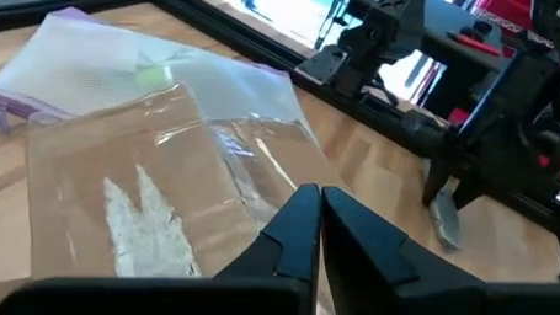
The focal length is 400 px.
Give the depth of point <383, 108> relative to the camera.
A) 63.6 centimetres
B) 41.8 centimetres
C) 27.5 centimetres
A
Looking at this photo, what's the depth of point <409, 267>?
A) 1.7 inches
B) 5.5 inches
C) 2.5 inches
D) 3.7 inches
C
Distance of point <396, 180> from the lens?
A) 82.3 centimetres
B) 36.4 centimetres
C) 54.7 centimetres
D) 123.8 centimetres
C
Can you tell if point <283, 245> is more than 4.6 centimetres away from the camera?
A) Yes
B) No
A
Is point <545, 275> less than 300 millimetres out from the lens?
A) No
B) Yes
A
